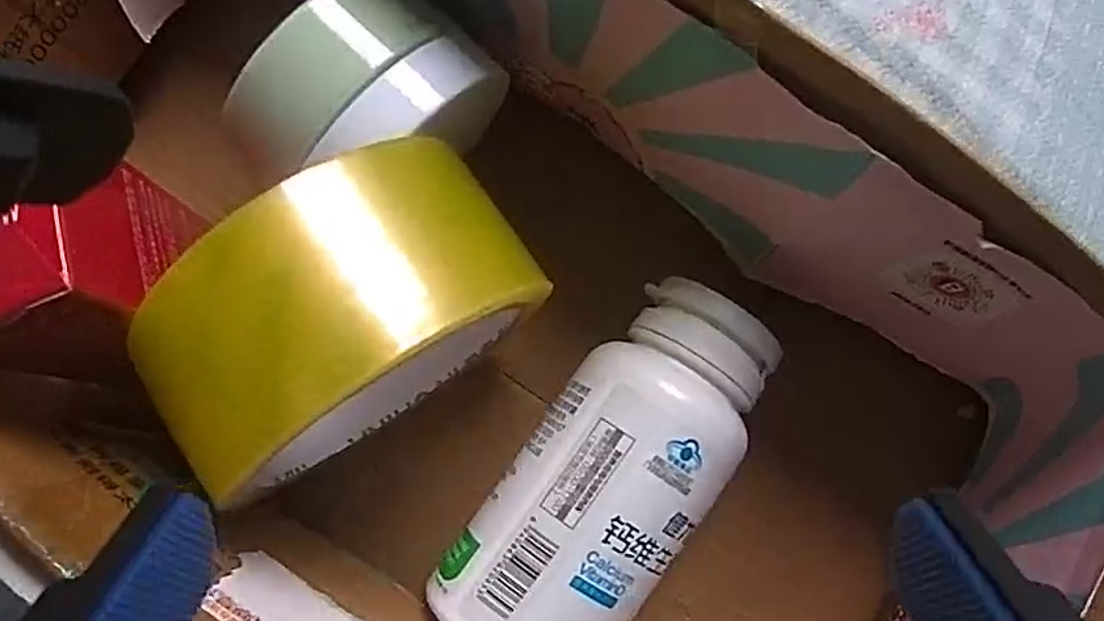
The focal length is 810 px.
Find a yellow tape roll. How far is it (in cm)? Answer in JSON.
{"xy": [336, 319], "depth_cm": 14.3}
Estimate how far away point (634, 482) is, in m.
0.180
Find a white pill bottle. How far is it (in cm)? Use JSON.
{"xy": [599, 513], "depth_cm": 17.8}
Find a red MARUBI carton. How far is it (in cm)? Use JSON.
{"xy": [21, 267], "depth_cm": 12.8}
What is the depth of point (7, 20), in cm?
17.8
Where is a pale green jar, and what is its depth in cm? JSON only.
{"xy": [348, 75], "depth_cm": 17.7}
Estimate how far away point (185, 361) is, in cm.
14.8
